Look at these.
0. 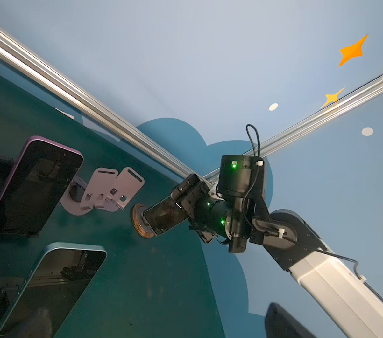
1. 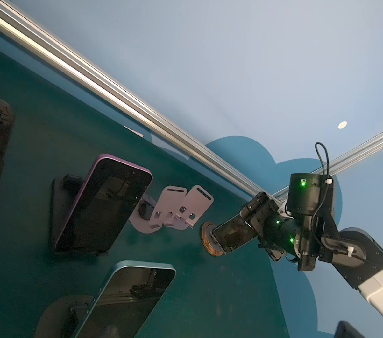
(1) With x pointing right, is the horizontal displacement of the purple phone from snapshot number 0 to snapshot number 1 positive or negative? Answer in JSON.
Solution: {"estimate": "positive"}
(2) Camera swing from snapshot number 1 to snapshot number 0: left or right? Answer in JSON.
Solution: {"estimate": "right"}
